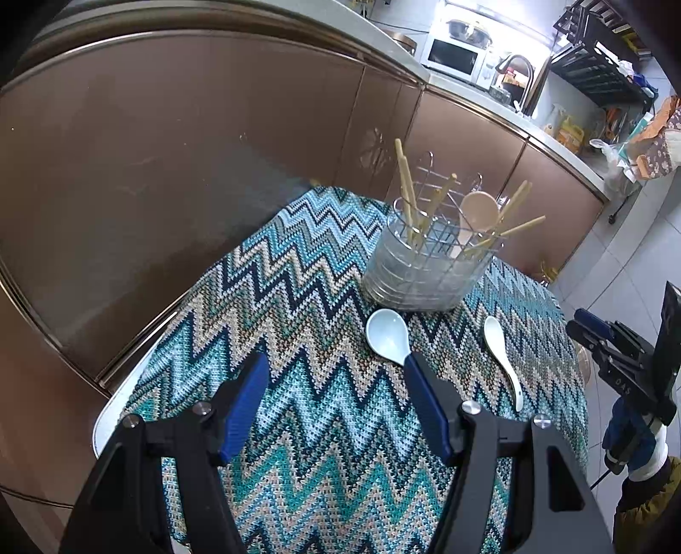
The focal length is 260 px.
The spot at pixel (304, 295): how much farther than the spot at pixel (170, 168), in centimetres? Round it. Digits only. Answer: 11
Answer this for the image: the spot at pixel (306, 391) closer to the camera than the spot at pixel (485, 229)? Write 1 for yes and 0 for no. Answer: 1
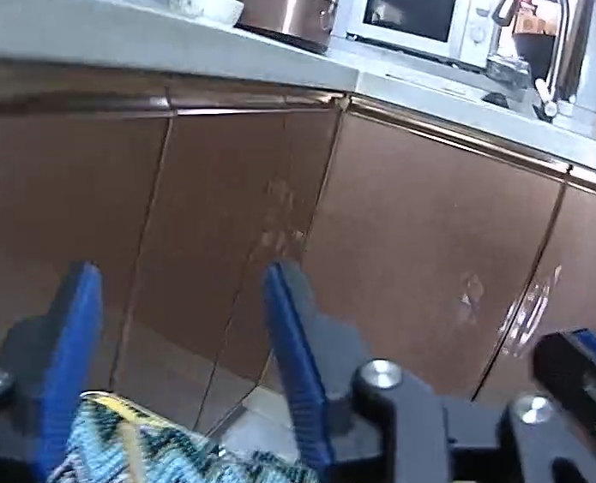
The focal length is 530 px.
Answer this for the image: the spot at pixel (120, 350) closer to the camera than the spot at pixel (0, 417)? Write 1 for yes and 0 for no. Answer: 0
